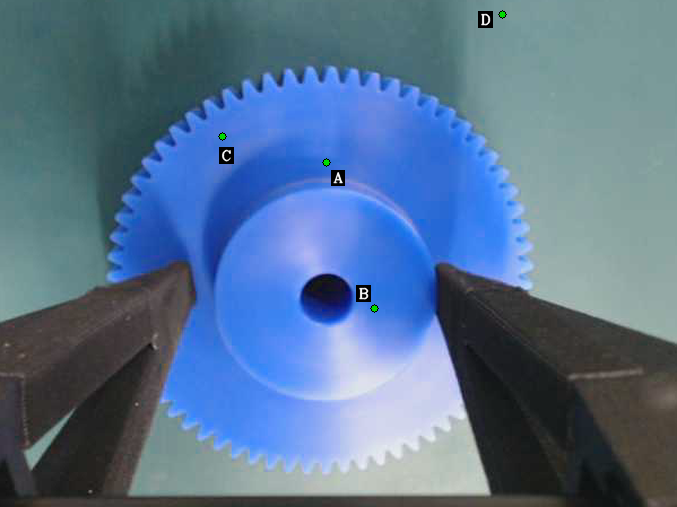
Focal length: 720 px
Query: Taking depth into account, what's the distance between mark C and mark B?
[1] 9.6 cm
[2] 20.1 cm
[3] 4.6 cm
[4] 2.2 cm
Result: [3]
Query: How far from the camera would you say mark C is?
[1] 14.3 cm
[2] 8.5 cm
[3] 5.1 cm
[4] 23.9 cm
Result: [1]
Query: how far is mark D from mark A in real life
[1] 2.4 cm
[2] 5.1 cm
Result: [2]
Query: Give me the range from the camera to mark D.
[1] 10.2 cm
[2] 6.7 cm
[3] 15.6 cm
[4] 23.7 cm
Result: [3]
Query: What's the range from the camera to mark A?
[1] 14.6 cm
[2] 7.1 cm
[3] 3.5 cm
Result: [1]
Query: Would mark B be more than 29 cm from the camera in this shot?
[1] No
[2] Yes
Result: [1]
